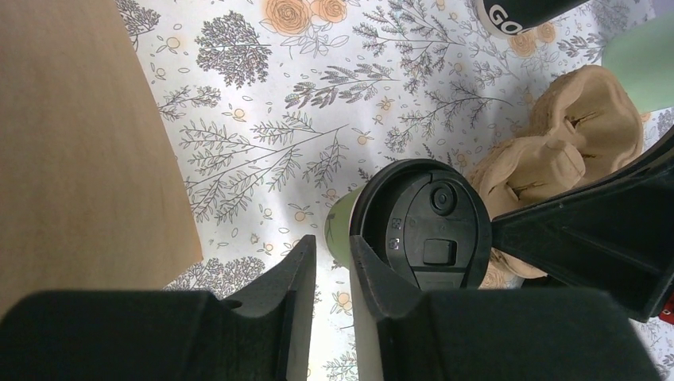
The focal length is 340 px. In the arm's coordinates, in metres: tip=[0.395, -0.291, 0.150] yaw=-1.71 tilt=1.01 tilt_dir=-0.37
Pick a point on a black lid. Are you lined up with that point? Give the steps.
Black lid: pixel (420, 218)
Going straight down, the gripper lands at: (279, 232)
Offset right in the picture ~ 0.052 m
Offset up in the picture ~ 0.009 m
Picture right, in the arm's axes = (cos(yaw), sin(yaw)) = (cos(-1.71), sin(-1.71)) = (-0.139, -0.990)
Picture up, in the arm's axes = (-sin(yaw), cos(yaw)) = (0.990, -0.139)
Move = offset right * picture right + offset up * picture up = 0.052 * (-0.139, -0.990) + 0.009 * (0.990, -0.139) = (0.002, -0.053) m
New position = tip + move = (0.395, -0.291) + (0.002, -0.053) = (0.397, -0.344) m
Length of the move = sqrt(0.002**2 + (-0.053)**2) = 0.053 m
Lined up (within 0.02 m)? 0.053 >= 0.02, so no
